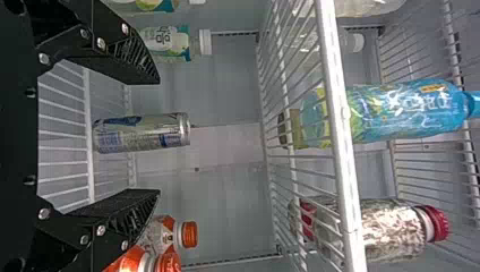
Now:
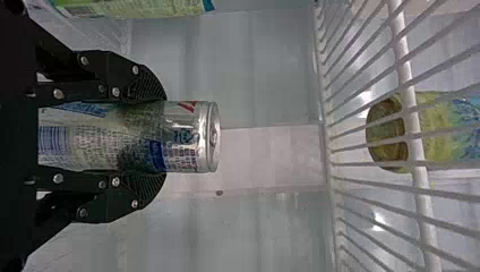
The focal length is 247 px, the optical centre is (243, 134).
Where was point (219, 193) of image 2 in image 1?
[196, 169]
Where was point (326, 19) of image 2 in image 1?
[261, 56]
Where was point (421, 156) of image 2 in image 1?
[291, 141]
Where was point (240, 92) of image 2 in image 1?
[208, 102]
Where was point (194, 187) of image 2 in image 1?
[180, 166]
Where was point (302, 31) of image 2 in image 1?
[249, 60]
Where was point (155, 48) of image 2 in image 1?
hidden
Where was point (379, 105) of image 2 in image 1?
[280, 116]
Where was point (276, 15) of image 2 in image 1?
[231, 49]
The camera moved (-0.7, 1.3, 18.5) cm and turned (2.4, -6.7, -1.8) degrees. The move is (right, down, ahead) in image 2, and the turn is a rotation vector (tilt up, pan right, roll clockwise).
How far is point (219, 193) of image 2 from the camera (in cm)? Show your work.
Same point in image 1: (196, 169)
Lens distortion: small
Corrected for the turn = (196, 169) rotated by (-2.4, 6.7, 1.8) degrees = (224, 178)
Disparity in y = 178 - 193 = -15 px
Pixels from centre = 178 - 134 = 44 px
Depth = (focal length * move down - pixels from centre * move ahead) / disparity = (247 * 1.3 - 44 * 18.5) / (-15) = (321.1 - 814) / (-15) = -492.9 / (-15) = 32.9 cm
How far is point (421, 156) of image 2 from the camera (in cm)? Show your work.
Same point in image 1: (291, 141)
Lens distortion: small
Corrected for the turn = (291, 141) rotated by (-2.4, 6.7, 1.8) degrees = (322, 154)
Disparity in x = 322 - 421 = -99 px
Pixels from centre = 322 - 243 = 79 px
Depth = (focal length * move right - pixels from centre * move ahead) / disparity = (247 * (-0.7) - 79 * 18.5) / (-99) = (-172.9 - 1461.5) / (-99) = -1634.4 / (-99) = 16.5 cm
